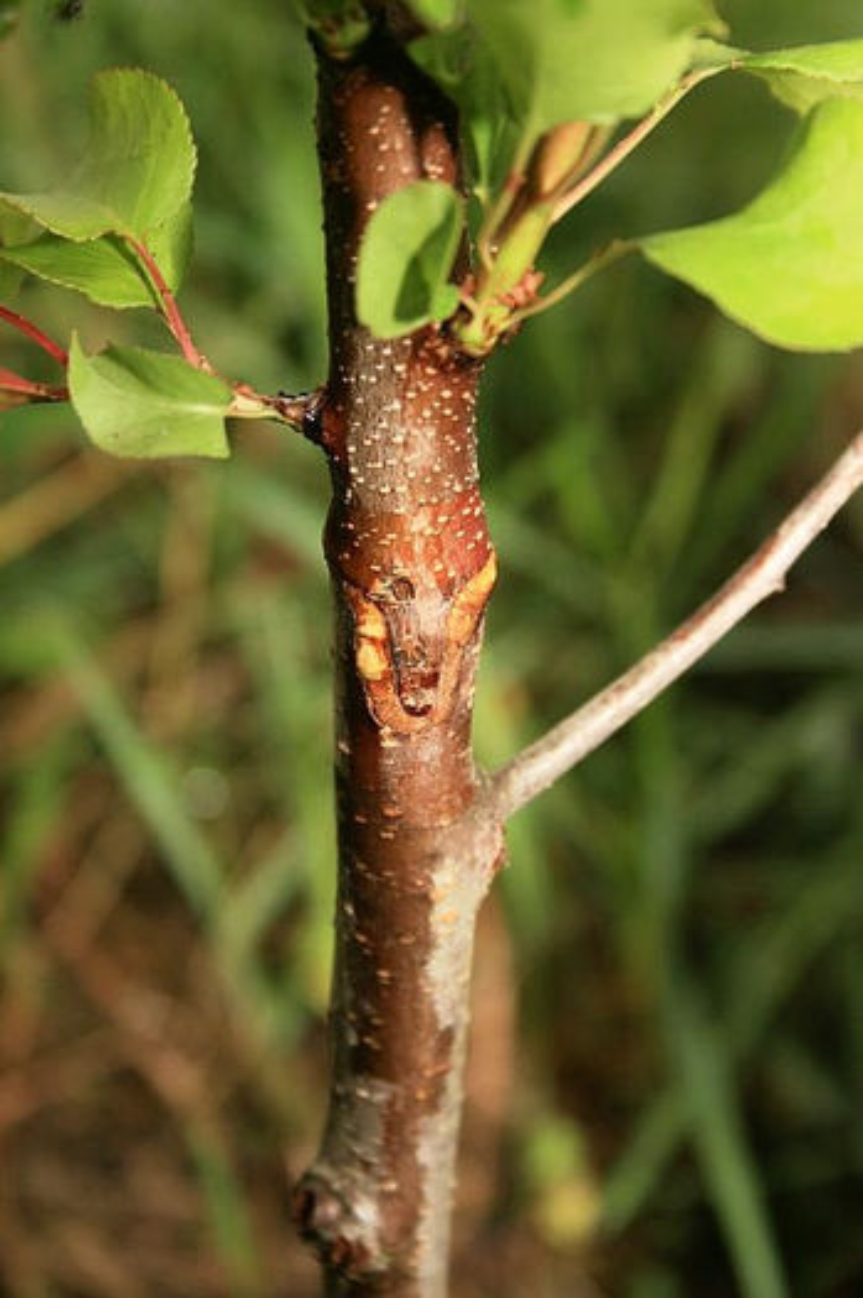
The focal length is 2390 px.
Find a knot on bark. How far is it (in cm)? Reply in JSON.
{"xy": [335, 1227], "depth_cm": 31.0}
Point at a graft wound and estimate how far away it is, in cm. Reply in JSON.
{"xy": [414, 646], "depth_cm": 25.0}
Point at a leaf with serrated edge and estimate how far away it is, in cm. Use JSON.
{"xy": [147, 404], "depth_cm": 22.9}
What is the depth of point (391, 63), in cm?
22.1
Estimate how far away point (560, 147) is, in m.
0.21
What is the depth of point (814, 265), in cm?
21.7
